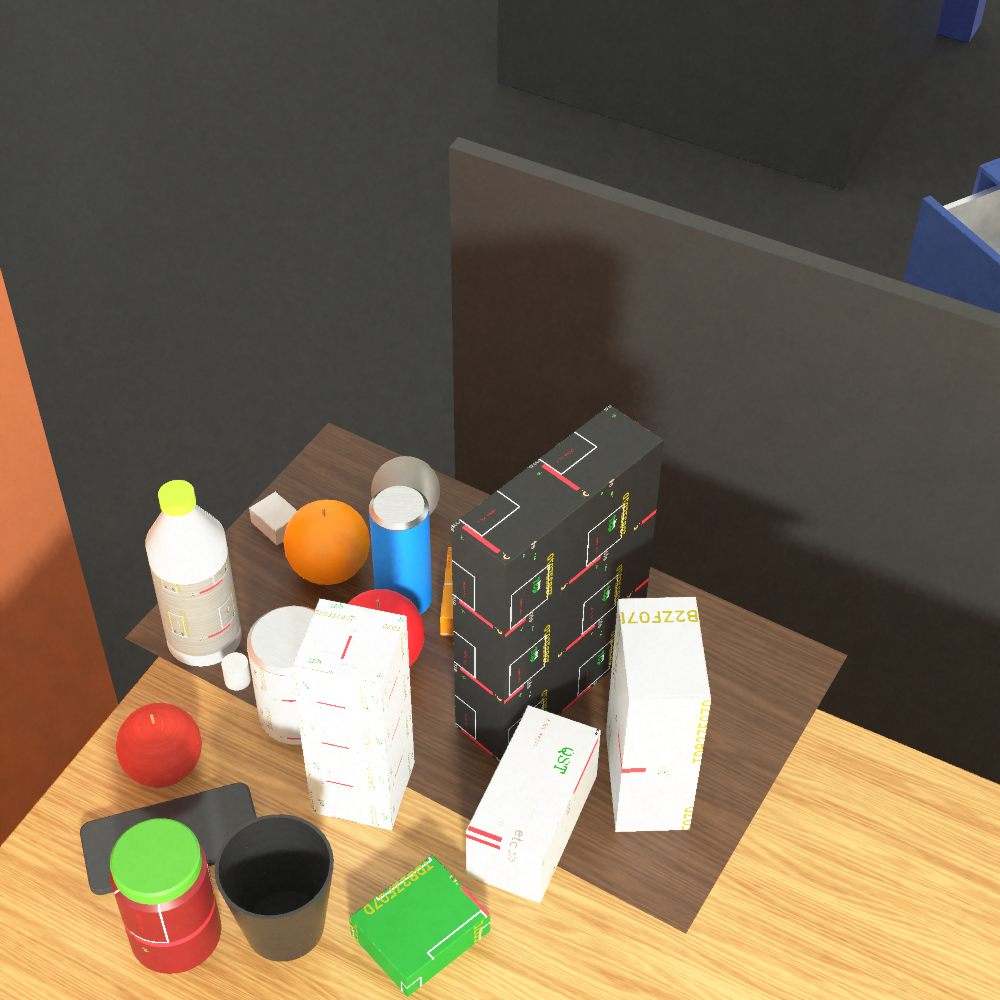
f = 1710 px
**what is distance of the box at (420, 925) to the camera
Tell me briefly.**
The box at (420, 925) sits 1.35 m from the camera.

**camera to the point at (115, 166) longer than camera to the block at (272, 516)?**
yes

**Depth of the can at (402, 544) from the viewer? Tell me briefly.**
The can at (402, 544) is at a depth of 1.51 m.

**how far away is the cap at (236, 671) from the camera in this shot
Tell me briefly.**
From the viewpoint of this photo, the cap at (236, 671) is 1.52 m away.

**Could you estimate how much farther the point at (421, 451) is from the camera than the point at (121, 734)? Tell me briefly.**
In this image, the point at (421, 451) is behind the point at (121, 734) by roughly 1.34 m.

**Please determine how far apart the can at (402, 544) and the box at (420, 925) are. Tell me briefly.**
The can at (402, 544) and the box at (420, 925) are 0.34 m apart.

